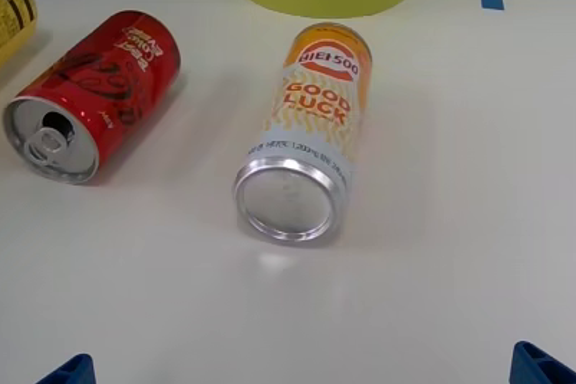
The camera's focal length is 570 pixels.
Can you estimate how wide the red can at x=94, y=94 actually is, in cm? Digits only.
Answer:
5.2
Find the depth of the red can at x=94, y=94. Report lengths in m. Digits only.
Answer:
0.279
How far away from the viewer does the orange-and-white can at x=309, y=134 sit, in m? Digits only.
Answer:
0.251
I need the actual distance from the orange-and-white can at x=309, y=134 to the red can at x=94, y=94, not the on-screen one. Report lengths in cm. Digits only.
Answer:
11.3
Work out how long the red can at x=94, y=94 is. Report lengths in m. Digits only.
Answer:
0.111
